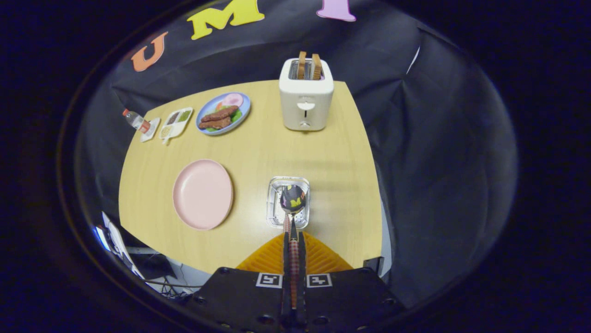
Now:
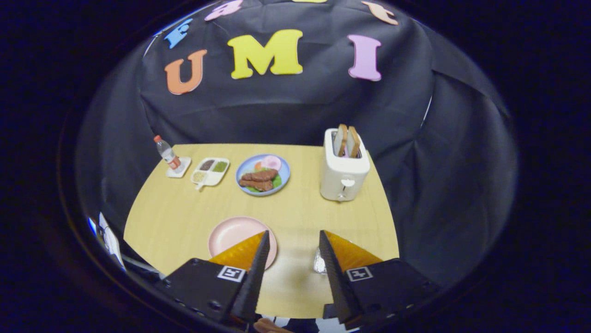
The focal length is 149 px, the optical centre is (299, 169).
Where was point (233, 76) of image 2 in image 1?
[193, 37]
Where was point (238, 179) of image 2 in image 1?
[198, 122]
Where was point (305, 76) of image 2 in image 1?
[267, 21]
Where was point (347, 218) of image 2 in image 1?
[314, 151]
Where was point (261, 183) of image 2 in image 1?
[219, 121]
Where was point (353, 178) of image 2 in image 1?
[313, 101]
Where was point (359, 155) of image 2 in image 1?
[322, 78]
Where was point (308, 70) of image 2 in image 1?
[271, 15]
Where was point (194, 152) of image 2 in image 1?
[163, 112]
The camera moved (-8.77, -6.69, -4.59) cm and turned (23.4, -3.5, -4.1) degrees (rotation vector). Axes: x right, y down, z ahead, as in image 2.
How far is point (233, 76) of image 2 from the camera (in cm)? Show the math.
In image 1: (193, 37)
Lens distortion: too large to triangulate
Depth by eye ≈ 50.9 cm
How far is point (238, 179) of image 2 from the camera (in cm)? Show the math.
In image 1: (198, 122)
Lens distortion: too large to triangulate
Depth by eye ≈ 51.1 cm
